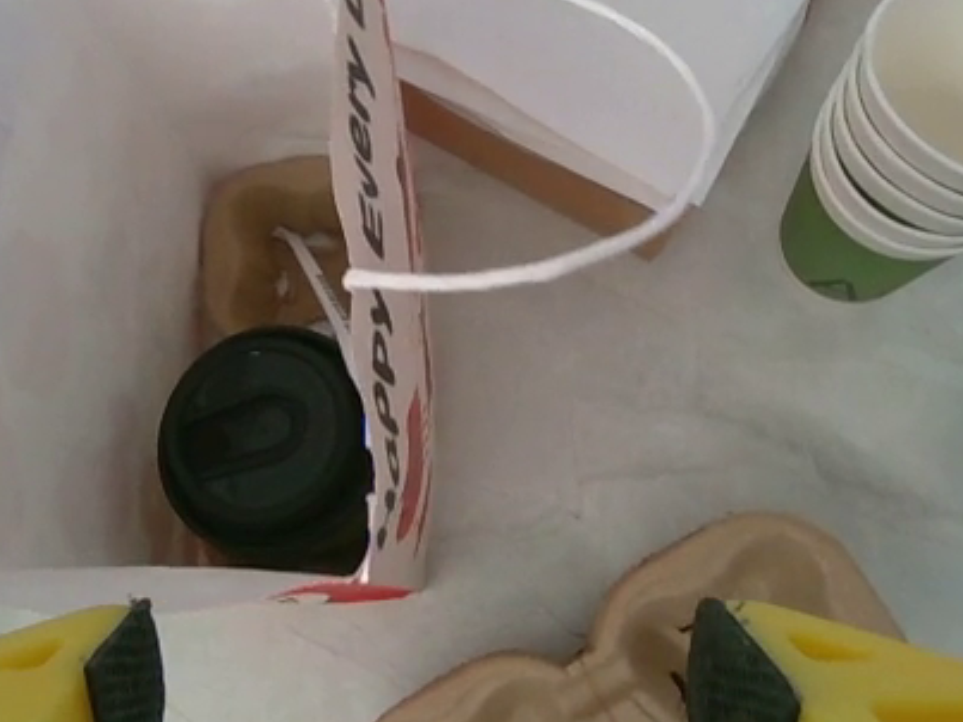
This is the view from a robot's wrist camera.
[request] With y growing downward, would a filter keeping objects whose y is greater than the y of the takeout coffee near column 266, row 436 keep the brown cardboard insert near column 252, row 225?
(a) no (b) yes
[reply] a
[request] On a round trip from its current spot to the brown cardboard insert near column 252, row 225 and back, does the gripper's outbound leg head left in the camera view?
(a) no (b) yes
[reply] b
